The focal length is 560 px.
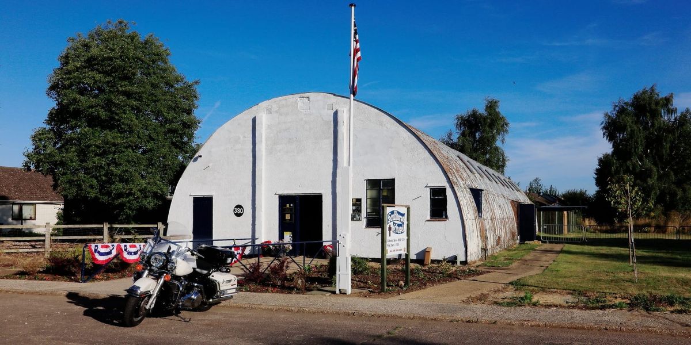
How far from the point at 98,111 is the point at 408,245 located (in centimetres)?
1904

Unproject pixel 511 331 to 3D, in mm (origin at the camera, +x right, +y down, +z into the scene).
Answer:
(2537, 2440, 8516)

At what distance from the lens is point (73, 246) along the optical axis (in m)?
20.4

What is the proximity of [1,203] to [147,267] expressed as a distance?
38.5 meters

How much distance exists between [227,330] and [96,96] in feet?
70.7

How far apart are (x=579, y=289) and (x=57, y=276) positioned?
13.6 metres

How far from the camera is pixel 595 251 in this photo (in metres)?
25.7

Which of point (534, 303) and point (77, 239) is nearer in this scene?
point (534, 303)

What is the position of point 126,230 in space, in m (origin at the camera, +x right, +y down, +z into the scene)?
(-10.60, 2.83, 26.89)

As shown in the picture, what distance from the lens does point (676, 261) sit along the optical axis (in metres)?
20.4

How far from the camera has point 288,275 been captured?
14.4m

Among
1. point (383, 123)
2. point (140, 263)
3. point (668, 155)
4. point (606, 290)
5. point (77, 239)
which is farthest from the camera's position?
point (668, 155)

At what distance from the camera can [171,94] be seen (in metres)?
30.8

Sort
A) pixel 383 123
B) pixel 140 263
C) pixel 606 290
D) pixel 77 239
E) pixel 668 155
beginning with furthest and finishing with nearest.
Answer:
pixel 668 155 > pixel 77 239 > pixel 383 123 > pixel 606 290 > pixel 140 263

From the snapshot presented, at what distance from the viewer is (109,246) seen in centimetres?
1441

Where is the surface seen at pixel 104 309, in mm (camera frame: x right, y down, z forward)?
(-4720, 2679, 10883)

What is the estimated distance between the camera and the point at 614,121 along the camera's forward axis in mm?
50875

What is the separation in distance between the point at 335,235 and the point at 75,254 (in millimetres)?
8482

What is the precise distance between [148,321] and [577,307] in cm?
763

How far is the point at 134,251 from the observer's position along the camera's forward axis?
14.9m

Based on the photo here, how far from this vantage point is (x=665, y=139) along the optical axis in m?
49.5

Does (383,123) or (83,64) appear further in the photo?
(83,64)

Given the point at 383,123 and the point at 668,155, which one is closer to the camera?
the point at 383,123
